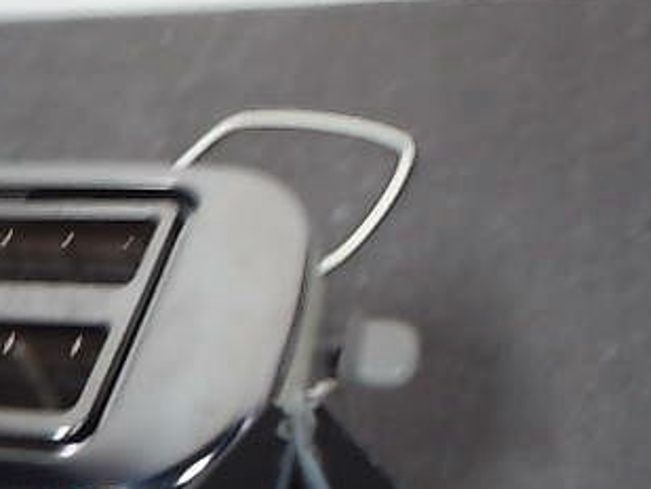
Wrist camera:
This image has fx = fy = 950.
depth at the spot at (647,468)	0.449 m
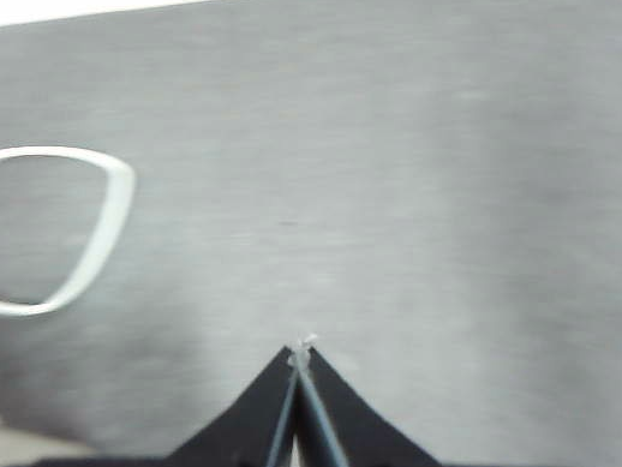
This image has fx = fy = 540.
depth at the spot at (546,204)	0.487 m
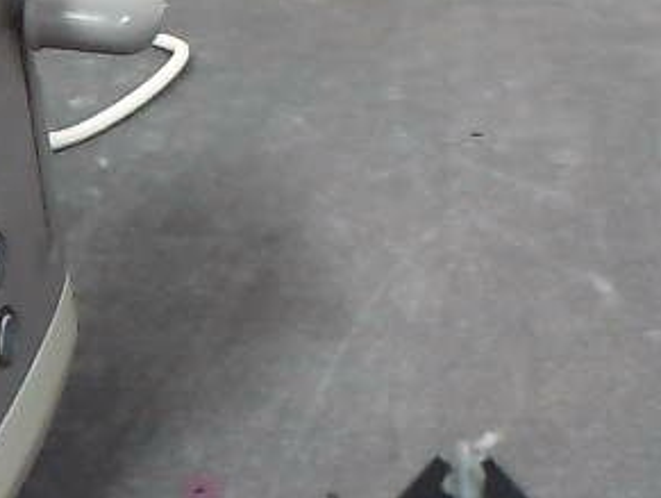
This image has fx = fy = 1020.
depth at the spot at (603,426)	0.322 m
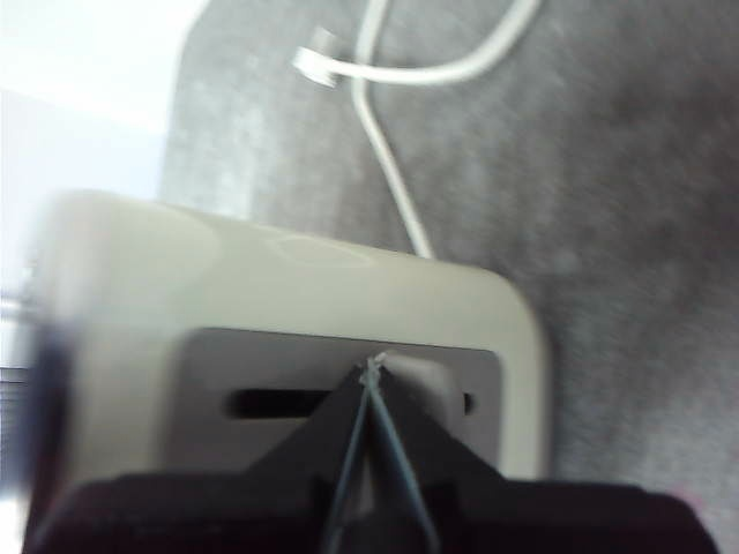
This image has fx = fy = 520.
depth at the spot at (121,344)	0.123 m
